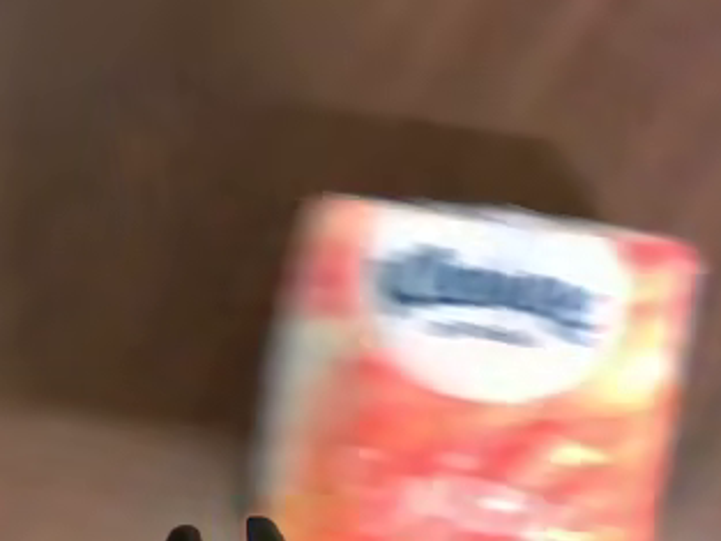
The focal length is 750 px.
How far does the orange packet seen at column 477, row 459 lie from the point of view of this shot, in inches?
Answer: 3.9in.
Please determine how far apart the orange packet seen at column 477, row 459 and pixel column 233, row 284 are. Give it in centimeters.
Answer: 5.8cm.
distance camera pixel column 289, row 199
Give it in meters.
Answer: 0.138m.
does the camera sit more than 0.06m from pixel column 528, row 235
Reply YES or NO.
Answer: YES.
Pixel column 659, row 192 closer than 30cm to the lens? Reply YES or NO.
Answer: YES.
